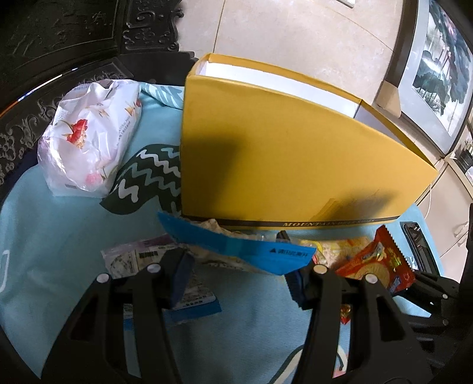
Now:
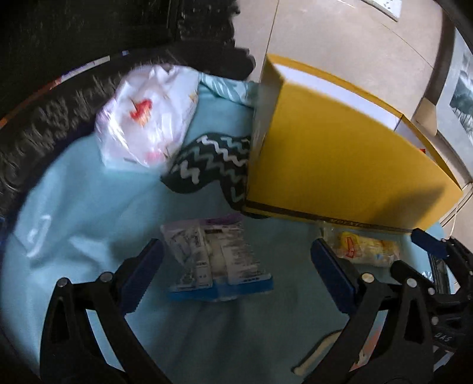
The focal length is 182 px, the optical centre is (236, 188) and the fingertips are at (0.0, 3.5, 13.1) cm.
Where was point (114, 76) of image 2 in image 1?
[58, 97]
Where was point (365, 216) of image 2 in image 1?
[325, 213]
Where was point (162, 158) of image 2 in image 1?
[100, 180]
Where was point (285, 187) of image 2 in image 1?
[219, 195]
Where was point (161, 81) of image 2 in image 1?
[100, 97]
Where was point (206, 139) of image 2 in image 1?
[145, 153]
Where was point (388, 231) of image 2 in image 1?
[355, 225]
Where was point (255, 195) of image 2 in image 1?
[189, 208]
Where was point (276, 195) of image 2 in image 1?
[211, 205]
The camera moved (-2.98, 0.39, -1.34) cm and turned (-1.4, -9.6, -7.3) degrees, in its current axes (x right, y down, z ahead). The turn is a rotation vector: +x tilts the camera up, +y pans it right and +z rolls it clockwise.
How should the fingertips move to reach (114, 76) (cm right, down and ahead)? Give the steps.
In image 1: (58, 97)
Lens distortion: too large to triangulate
Depth by eye ≈ 17.8 cm
Right of the camera ≈ -17.3 cm
Down from the camera ≈ -16.0 cm
Offset = (right, down, depth) - fingertips = (-17.3, -16.0, 17.8) - (0.0, 3.5, 13.1) = (-17.3, -19.5, 4.7) cm
If I closed now, would that point be between the fingertips? no
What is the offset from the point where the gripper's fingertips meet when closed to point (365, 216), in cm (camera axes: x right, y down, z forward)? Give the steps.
In image 1: (325, 213)
Lens distortion: too large to triangulate
Depth by eye ≈ 15.2 cm
Right of the camera ≈ 13.4 cm
Down from the camera ≈ 2.9 cm
Offset = (right, down, depth) - fingertips = (13.4, 2.9, 15.2) - (0.0, 3.5, 13.1) = (13.4, -0.6, 2.1) cm
If I closed now, would that point be between the fingertips? no
